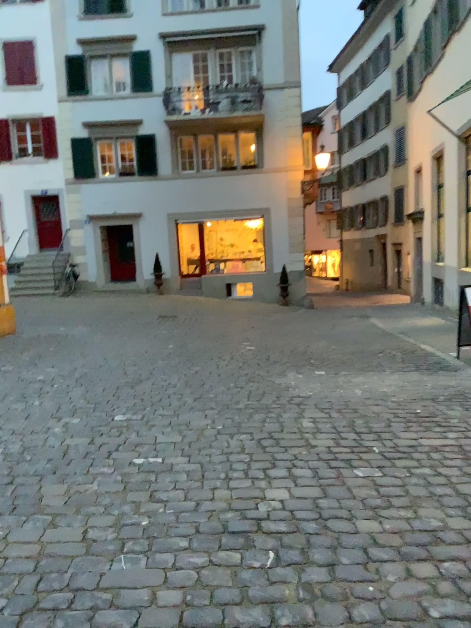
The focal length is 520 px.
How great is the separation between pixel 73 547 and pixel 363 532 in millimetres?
1337

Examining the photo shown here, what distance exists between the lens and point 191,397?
4.82m

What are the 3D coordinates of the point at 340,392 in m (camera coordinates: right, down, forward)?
(1.02, 0.81, 4.95)

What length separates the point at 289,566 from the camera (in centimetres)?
219

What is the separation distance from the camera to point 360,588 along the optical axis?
2.05m

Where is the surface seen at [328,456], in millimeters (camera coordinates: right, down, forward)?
(618, 979, 3406)

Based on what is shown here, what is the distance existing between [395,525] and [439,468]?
0.87 metres

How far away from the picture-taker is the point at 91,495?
9.30 feet

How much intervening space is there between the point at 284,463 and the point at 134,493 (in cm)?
97

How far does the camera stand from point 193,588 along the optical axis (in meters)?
2.05

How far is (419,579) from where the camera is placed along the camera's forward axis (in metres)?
2.12

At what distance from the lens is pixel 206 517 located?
8.52 feet

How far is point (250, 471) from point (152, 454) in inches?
27.6

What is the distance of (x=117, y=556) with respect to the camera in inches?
88.9

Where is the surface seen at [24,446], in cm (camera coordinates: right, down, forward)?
(-144, 96, 357)

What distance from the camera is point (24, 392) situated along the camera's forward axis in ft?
15.8
